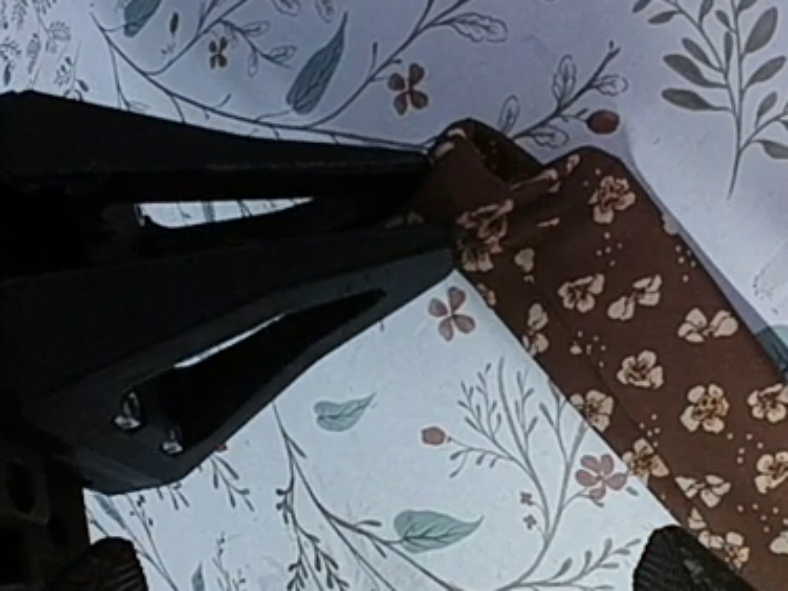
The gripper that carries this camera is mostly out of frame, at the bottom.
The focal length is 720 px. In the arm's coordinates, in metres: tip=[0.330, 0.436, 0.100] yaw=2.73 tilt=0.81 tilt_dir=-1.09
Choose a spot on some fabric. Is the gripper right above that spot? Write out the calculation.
Fabric: pixel (571, 250)
Where the gripper would land: (607, 430)
Error right in the image ≈ -0.008 m
Error up in the image ≈ 0.042 m
Image right, in the arm's axes = (cos(yaw), sin(yaw)) = (cos(2.73), sin(2.73)) = (-0.916, 0.400)
Image up, in the arm's axes = (-sin(yaw), cos(yaw)) = (-0.400, -0.916)
Move = error right × image right + error up × image up = -0.008 × (-0.916, 0.400) + 0.042 × (-0.400, -0.916) = (-0.009, -0.042) m
New position = tip + move = (0.330, 0.436) + (-0.009, -0.042) = (0.321, 0.394) m
Distance to move = √((-0.009)² + (-0.042)²) = 0.043 m
Lined up (within 0.02 m)? 0.043 ≥ 0.02, so no
